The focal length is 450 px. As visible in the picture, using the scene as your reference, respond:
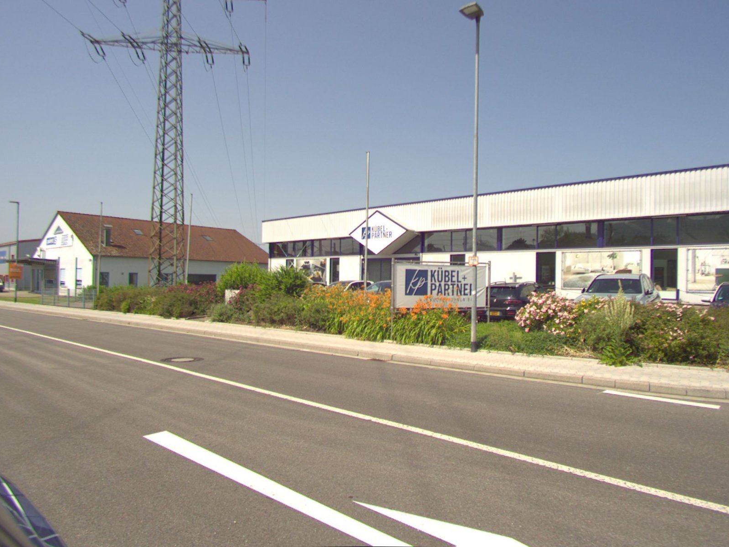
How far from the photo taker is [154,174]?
4011 cm

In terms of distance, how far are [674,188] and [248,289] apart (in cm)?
2102

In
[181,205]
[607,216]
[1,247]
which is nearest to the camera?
[607,216]

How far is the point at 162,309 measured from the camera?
20.2m

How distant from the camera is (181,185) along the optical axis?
42084 millimetres

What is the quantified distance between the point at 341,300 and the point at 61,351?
26.8 feet

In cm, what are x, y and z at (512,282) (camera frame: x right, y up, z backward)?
(495, -31, -1503)

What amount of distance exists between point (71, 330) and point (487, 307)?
13.7 m

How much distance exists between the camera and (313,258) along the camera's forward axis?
40660mm

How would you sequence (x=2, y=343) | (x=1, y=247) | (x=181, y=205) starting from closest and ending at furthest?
(x=2, y=343)
(x=181, y=205)
(x=1, y=247)

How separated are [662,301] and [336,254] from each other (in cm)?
3463

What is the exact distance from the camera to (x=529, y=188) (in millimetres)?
27028

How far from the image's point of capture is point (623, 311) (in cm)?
885

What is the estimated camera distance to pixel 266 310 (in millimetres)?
15890

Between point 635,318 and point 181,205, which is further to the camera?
point 181,205

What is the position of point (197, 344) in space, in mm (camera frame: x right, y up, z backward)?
(-4456, -1856, -12245)

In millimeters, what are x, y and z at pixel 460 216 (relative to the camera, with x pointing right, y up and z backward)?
(6412, 3696, -30123)

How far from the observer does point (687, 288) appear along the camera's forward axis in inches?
869

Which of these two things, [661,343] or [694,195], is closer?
[661,343]

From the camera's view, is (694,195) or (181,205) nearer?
(694,195)

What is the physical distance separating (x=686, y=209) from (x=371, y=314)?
1839 centimetres

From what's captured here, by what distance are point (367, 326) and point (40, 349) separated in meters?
7.77

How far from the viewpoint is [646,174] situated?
75.2 ft
